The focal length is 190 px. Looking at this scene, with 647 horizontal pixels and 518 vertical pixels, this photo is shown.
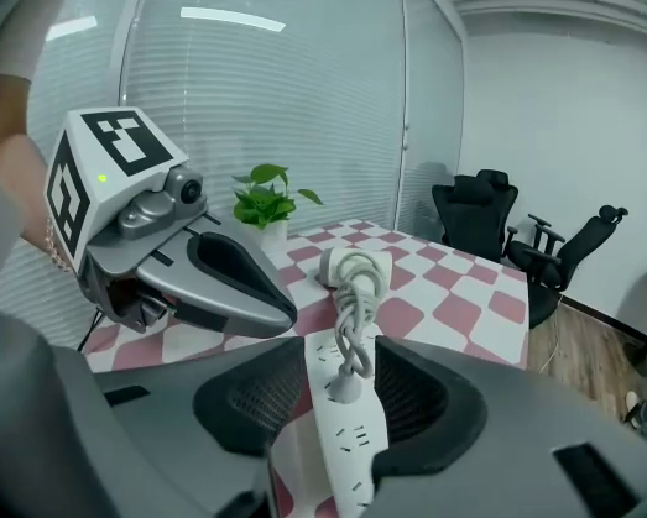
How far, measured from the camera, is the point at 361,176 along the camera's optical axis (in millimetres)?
721

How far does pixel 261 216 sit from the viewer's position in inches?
13.65

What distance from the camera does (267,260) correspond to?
0.162 metres

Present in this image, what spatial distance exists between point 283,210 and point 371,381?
0.318 metres

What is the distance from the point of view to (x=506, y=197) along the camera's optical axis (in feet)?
3.929

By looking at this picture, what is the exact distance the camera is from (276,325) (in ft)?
0.393

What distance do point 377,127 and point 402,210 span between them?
49.3 cm

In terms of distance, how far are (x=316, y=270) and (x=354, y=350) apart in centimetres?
27.4

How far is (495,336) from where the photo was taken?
0.643 feet

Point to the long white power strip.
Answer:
(347, 433)

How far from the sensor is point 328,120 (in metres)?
0.536

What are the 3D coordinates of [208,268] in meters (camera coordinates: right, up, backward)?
(-0.075, -0.007, -0.113)

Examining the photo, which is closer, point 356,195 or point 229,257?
point 229,257

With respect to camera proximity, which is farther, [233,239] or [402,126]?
[402,126]

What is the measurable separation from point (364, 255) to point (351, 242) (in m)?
0.247

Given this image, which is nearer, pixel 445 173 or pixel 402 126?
pixel 402 126

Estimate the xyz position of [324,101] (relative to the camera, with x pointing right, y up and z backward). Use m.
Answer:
(-0.006, 0.520, -0.499)

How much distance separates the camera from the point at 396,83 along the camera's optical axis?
618 mm
